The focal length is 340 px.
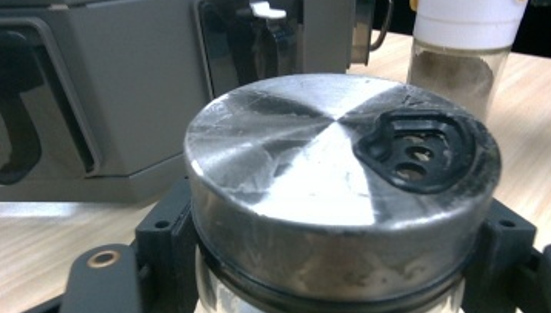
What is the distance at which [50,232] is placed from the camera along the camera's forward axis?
232mm

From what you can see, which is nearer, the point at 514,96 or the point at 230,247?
the point at 230,247

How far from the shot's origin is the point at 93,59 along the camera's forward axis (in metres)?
0.160

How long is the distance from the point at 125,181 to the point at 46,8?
0.092 m

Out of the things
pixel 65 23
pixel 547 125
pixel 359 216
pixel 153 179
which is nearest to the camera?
pixel 359 216

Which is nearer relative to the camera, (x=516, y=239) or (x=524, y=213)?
(x=516, y=239)

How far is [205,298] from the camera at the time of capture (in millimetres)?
79

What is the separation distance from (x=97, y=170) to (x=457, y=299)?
0.181 m

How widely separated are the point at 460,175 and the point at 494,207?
25mm

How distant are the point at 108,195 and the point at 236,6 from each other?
137mm

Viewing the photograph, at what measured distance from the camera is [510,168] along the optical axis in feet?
0.847

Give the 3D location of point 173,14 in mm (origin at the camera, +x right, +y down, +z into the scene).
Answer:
(-53, -74, 177)

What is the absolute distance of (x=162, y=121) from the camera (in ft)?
0.645

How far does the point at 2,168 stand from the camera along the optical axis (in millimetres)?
186

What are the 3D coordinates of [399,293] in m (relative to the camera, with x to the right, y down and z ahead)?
(0.022, 0.025, 0.058)

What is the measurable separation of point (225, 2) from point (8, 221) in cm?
21.7

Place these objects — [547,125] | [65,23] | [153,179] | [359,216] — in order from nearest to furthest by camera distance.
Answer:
1. [359,216]
2. [65,23]
3. [153,179]
4. [547,125]

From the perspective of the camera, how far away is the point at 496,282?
71mm

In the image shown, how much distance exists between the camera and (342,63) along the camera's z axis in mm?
295

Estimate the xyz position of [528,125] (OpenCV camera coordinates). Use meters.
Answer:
(0.247, -0.030, 0.313)

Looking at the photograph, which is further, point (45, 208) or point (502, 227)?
point (45, 208)

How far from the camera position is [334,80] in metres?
0.095

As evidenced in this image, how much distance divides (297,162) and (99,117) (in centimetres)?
14.4
